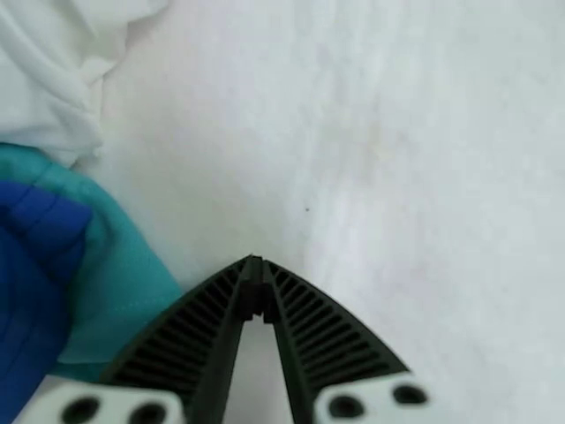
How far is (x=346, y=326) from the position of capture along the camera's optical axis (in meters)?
0.097

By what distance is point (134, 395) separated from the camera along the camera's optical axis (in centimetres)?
7.3

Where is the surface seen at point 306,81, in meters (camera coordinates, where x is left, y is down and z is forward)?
(-0.008, -0.042, 0.131)

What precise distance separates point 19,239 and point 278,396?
0.096m

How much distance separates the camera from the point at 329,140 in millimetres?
130

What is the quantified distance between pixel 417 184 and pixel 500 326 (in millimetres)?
50

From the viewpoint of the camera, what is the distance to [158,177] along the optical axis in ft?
0.470

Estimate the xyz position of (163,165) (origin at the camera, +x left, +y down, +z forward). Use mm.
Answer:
(42, -16, 143)

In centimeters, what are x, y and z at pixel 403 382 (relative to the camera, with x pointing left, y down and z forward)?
(-2.4, 3.3, 7.8)

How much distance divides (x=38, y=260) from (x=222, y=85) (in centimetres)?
8.1

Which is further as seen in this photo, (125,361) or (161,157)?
(161,157)

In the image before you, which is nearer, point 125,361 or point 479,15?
point 125,361

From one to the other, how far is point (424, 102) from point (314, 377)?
8.8cm

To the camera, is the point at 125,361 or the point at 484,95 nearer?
the point at 125,361

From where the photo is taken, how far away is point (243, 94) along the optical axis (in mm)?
135

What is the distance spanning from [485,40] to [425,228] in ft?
0.192

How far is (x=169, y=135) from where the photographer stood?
142 mm

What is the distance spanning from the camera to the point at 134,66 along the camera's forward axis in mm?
143

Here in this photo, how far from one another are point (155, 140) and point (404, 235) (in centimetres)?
9.2

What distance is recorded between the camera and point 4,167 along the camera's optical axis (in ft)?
0.411

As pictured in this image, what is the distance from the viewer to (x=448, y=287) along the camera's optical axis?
0.411 feet
